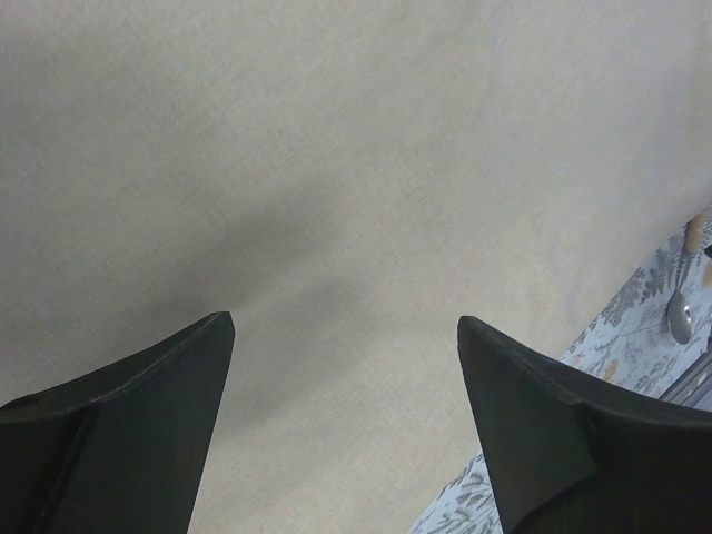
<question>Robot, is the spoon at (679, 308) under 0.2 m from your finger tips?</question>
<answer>no</answer>
